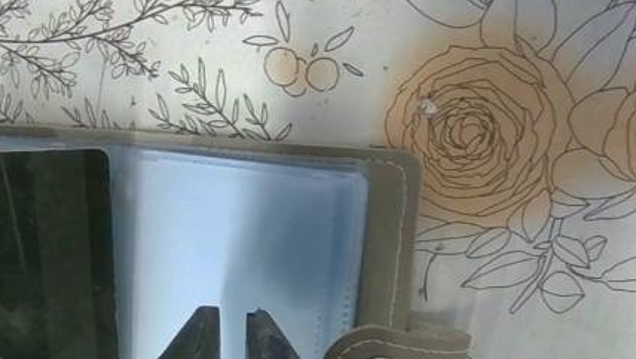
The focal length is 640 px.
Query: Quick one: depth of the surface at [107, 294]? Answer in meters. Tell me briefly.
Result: 0.167 metres, roughly.
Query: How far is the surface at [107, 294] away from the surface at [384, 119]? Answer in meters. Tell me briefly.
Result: They're about 0.085 metres apart.
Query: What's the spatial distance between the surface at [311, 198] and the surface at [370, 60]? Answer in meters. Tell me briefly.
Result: The distance is about 0.035 metres.
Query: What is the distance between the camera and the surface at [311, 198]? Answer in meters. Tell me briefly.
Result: It's about 0.157 metres away.
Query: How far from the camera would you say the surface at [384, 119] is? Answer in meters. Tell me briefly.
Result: Depth: 0.158 metres.
